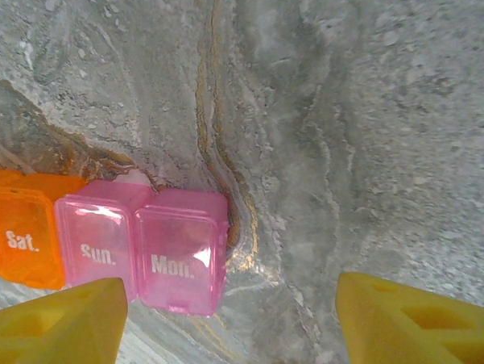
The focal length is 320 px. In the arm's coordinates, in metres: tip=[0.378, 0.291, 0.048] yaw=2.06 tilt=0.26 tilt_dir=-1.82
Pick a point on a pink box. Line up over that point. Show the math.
Pink box: pixel (180, 244)
Spot straight below the gripper: (245, 242)
Gap right in the image ≈ -0.018 m
Gap up in the image ≈ 0.009 m
Image right, in the arm's axes = (cos(yaw), sin(yaw)) = (cos(2.06), sin(2.06)) = (-0.470, 0.883)
Image up, in the arm's axes = (-sin(yaw), cos(yaw)) = (-0.883, -0.470)
Move = gap right × image right + gap up × image up = -0.018 × (-0.470, 0.883) + 0.009 × (-0.883, -0.470) = (0.001, -0.020) m
Target = tip + move = (0.378, 0.291) + (0.001, -0.020) = (0.379, 0.271) m
Distance to move = √(0.001² + (-0.020)²) = 0.02002 m
Lined up before the move (within 0.02 m)? 0.02002 ≥ 0.02, so no
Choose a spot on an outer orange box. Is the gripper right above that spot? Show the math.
Outer orange box: pixel (19, 207)
Spot straight below the gripper: (245, 242)
Gap right in the image ≈ -0.075 m
Gap up in the image ≈ 0.019 m
Image right, in the arm's axes = (cos(yaw), sin(yaw)) = (cos(2.06), sin(2.06)) = (-0.470, 0.883)
Image up, in the arm's axes = (-sin(yaw), cos(yaw)) = (-0.883, -0.470)
Move = gap right × image right + gap up × image up = -0.075 × (-0.470, 0.883) + 0.019 × (-0.883, -0.470) = (0.018, -0.075) m
Target = tip + move = (0.378, 0.291) + (0.018, -0.075) = (0.396, 0.216) m
Distance to move = √(0.018² + (-0.075)²) = 0.077 m
Lined up (within 0.02 m)? 0.077 ≥ 0.02, so no
